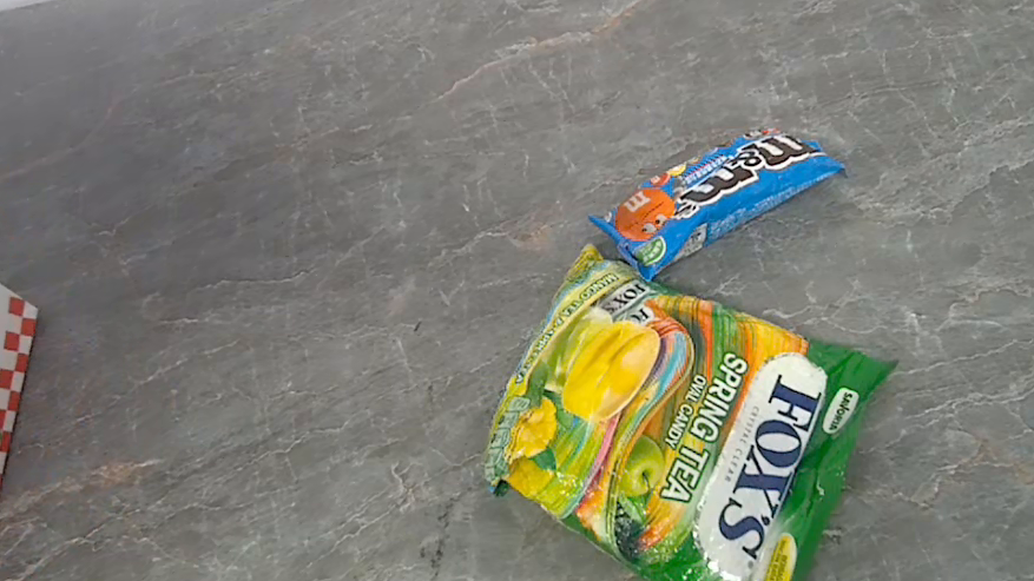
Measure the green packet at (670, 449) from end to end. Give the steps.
Actual size ≈ 14.1 cm
Edge pixels: (508, 385), (830, 513)
Apparent size = √((830 - 508)² + (513 - 385)²) = 347 px
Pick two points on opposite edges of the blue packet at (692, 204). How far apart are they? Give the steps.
Actual size ≈ 10.5 cm
Edge pixels: (619, 245), (809, 140)
Apparent size = √((809 - 619)² + (245 - 140)²) = 217 px
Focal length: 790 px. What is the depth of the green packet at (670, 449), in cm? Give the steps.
Depth = focal length × actual size / apparent size = 790 × 14.1 / 347 = 32.1 cm
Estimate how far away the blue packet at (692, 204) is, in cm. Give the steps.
Depth = focal length × actual size / apparent size = 790 × 10.5 / 217 = 38.2 cm
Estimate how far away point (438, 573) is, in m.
0.344
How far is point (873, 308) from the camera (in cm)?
37.3
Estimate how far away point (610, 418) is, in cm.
32.5
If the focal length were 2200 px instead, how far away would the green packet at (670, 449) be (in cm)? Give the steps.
Depth = focal length × actual size / apparent size = 2200 × 14.1 / 347 = 89.4 cm
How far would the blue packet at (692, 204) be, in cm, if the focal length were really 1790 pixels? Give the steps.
Depth = focal length × actual size / apparent size = 1790 × 10.5 / 217 = 86.6 cm
